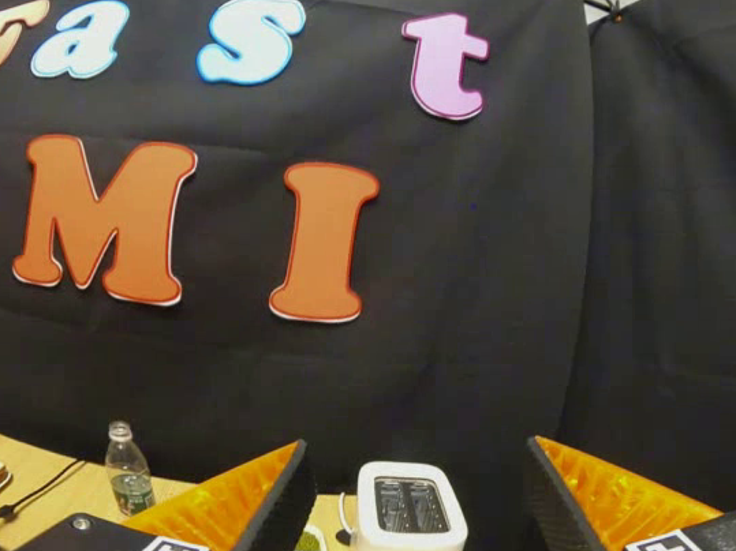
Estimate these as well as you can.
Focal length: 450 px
how far behind the white toaster at column 407, row 531, depth-wise, is point column 425, row 101?
[a] 0.33 m
[b] 0.18 m
[c] 0.59 m
a
Checking: how far is point column 628, row 82 from point column 690, row 77?
[a] 0.05 m
[b] 0.08 m
[c] 0.12 m
[d] 0.19 m
d
Let me know the depth of point column 686, row 94.
[a] 2.82 m
[b] 0.29 m
[c] 1.32 m
[d] 0.62 m
d
I'd like to know how much farther point column 617, row 7 is than point column 690, row 77 from where the camera is.
[a] 0.11 m
[b] 0.19 m
[c] 0.34 m
[d] 0.06 m
b
Let me know the depth of point column 628, row 82.
[a] 0.78 m
[b] 0.53 m
a
